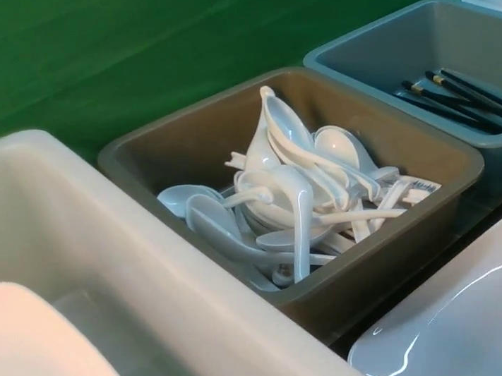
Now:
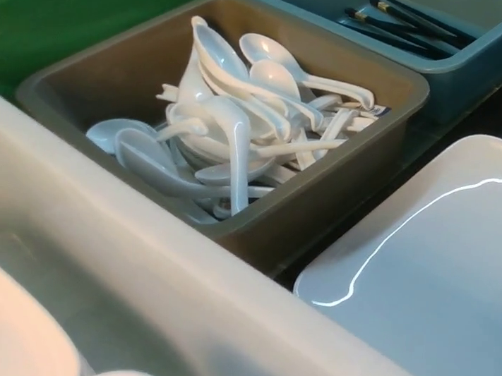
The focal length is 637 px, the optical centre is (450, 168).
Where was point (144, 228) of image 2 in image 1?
[216, 295]
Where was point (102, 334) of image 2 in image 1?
out of view
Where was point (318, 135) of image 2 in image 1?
[375, 205]
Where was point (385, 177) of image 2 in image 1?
[438, 248]
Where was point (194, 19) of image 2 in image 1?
[263, 89]
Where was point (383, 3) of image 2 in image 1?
[438, 77]
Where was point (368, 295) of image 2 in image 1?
[420, 370]
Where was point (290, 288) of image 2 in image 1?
[344, 357]
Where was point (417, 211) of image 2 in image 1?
[469, 284]
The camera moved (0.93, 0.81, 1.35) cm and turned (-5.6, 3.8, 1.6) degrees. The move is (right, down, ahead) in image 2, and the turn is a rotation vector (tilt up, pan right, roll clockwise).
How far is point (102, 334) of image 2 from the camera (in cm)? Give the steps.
In image 1: out of view, so can't triangulate
Depth by eye ~ 45.1 cm
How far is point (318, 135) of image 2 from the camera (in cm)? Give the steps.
In image 1: (375, 205)
Lens distortion: small
With the camera's turn undone = (375, 205) rotated by (5.6, -3.8, -1.6) degrees = (332, 145)
Shift in x = 332 - 318 = 14 px
Pixels from centre = 332 - 450 = -118 px
Depth = (focal length * move right - pixels from centre * move ahead) / shift = (637 * 0.93 - (-118) * 1.35) / 14 = (592.41 - (-159.3)) / 14 = 751.71 / 14 = 53.7 cm
